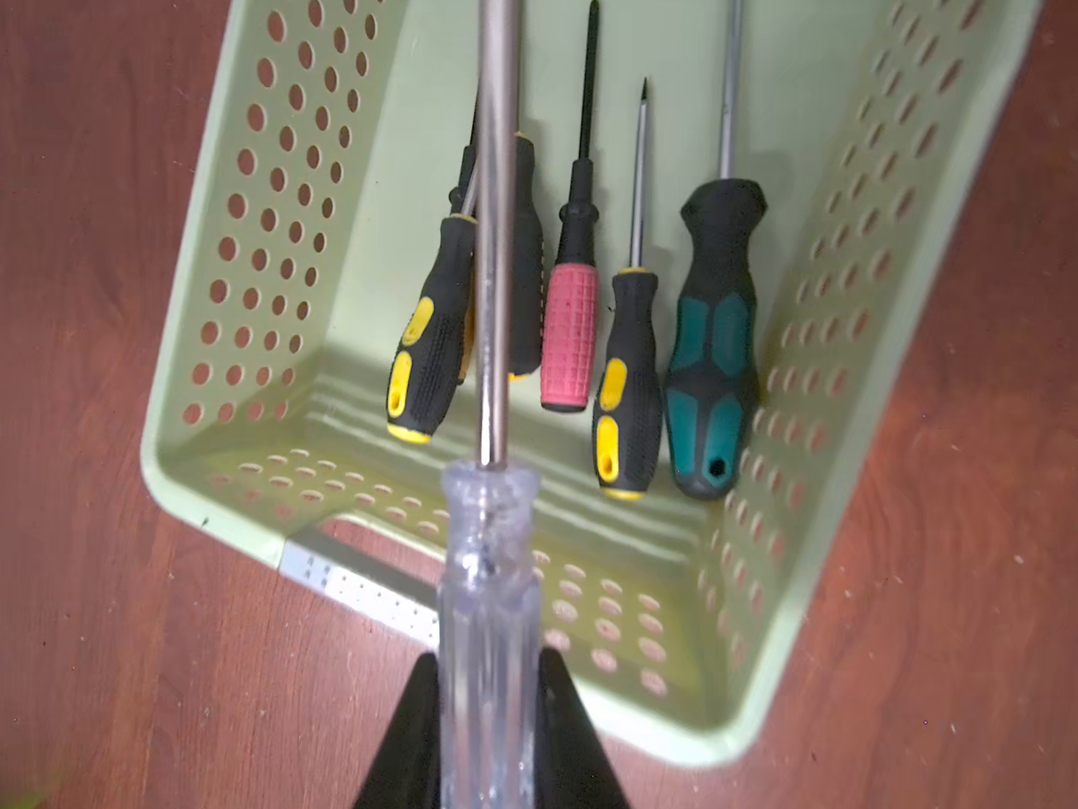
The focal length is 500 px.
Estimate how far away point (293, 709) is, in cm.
26.0
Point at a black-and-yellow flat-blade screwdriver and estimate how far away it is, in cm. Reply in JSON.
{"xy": [424, 375], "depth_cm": 19.0}
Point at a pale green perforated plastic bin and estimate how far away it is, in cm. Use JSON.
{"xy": [881, 59], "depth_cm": 16.7}
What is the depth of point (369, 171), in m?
0.24
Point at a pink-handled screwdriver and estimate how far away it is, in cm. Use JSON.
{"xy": [572, 298], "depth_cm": 20.0}
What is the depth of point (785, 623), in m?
0.12
